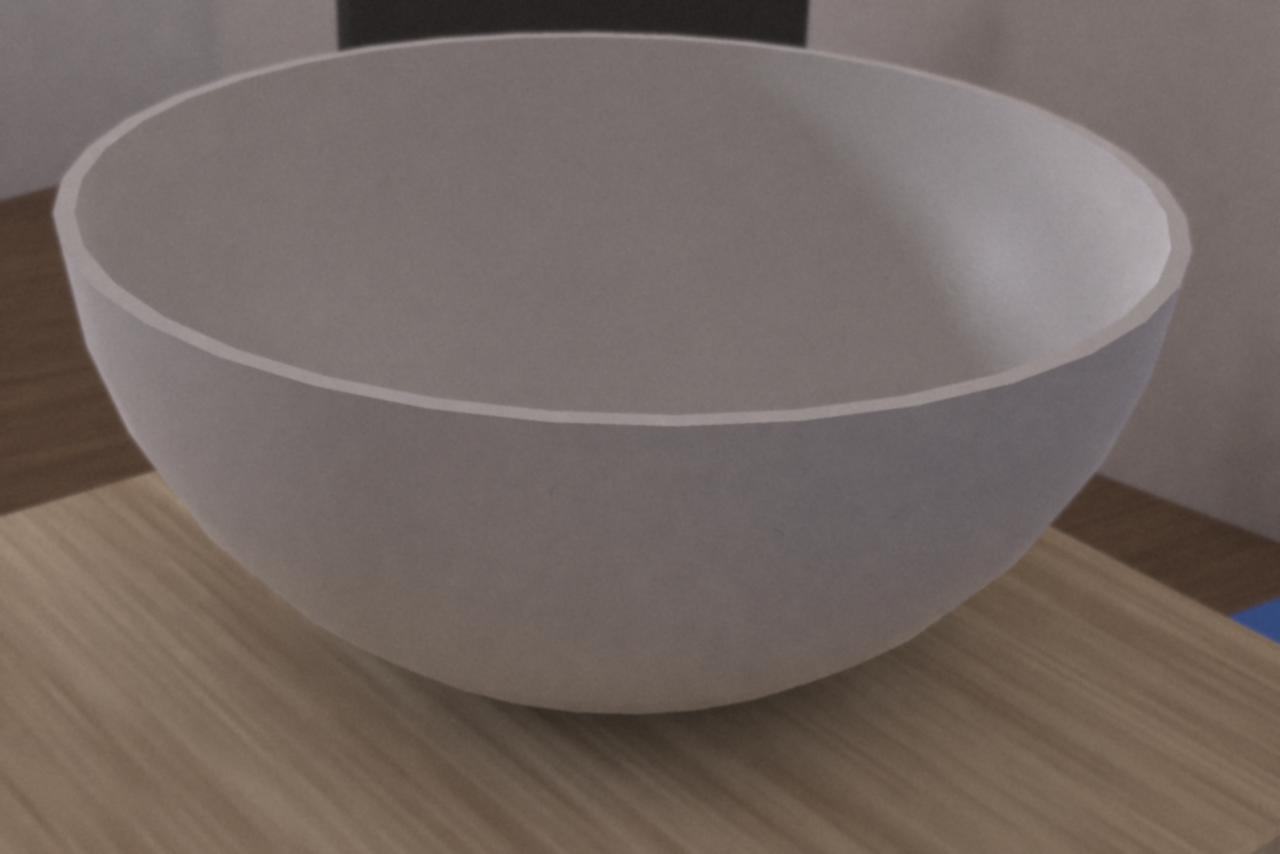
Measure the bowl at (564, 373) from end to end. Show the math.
Actual size ~ 14.7 cm
Edge pixels: (100, 373), (1151, 373)
Size in pixels = 1151 - 100 = 1051 px
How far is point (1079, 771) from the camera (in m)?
0.300
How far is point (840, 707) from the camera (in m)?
0.313
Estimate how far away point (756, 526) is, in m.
0.246
